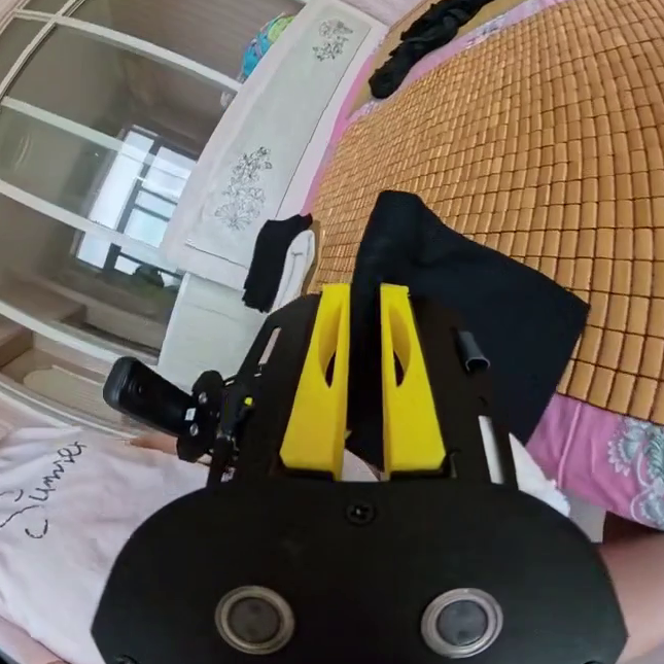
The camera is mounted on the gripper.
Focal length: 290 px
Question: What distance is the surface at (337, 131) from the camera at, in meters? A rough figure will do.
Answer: roughly 1.02 m

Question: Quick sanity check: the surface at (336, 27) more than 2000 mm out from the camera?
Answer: no

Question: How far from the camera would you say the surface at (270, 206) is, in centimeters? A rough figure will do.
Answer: roughly 106 cm

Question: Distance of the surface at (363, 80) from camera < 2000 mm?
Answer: yes

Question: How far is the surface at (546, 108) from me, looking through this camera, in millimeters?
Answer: roughly 253 mm

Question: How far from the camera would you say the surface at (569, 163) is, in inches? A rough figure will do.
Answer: roughly 9 in

